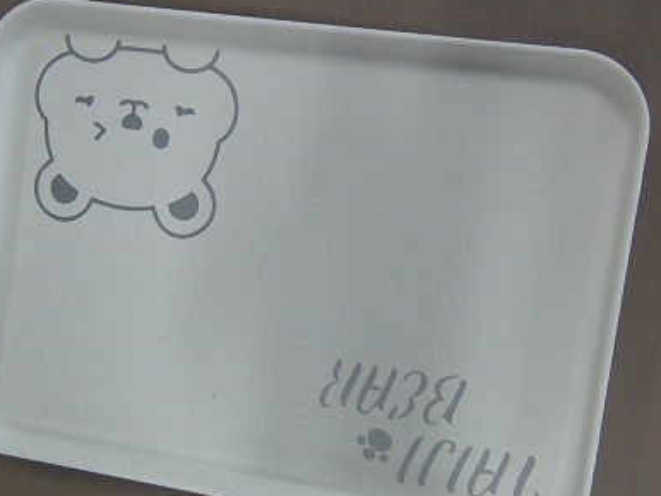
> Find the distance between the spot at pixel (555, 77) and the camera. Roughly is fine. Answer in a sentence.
From the viewpoint of this photo, the spot at pixel (555, 77) is 35 cm away.
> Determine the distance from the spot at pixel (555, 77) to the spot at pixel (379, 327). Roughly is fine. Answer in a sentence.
The segment joining the spot at pixel (555, 77) and the spot at pixel (379, 327) has a length of 14 cm.
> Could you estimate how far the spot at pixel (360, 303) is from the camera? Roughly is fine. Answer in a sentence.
From the viewpoint of this photo, the spot at pixel (360, 303) is 37 cm away.
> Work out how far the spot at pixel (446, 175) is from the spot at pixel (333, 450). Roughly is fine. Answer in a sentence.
Between the spot at pixel (446, 175) and the spot at pixel (333, 450), the distance is 14 cm.
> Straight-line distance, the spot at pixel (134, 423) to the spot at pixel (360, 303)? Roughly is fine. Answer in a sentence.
The direct distance between the spot at pixel (134, 423) and the spot at pixel (360, 303) works out to 13 cm.
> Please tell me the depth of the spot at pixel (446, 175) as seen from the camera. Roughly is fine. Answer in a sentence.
The depth of the spot at pixel (446, 175) is 36 cm.
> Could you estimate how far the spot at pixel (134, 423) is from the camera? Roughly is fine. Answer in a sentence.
In this image, the depth of the spot at pixel (134, 423) is roughly 38 cm.
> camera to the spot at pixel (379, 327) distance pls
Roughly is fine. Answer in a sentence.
The distance between the camera and the spot at pixel (379, 327) comes out to 36 cm.
